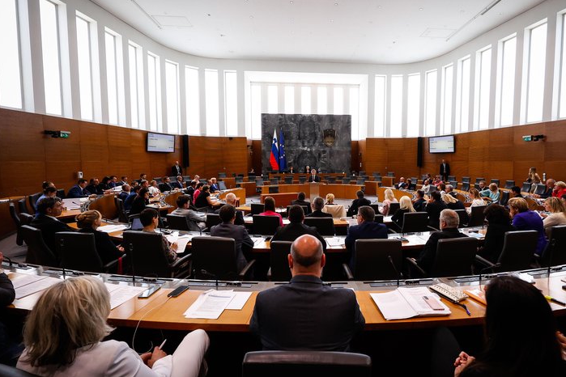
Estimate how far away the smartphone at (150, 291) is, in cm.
207.2
